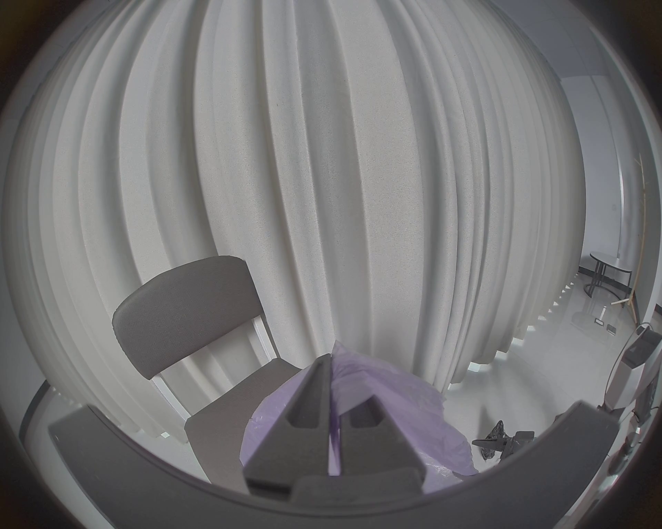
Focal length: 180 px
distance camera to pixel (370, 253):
44.7 cm
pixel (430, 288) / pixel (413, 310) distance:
9.9 cm
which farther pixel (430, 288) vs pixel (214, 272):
Pixel (430, 288)
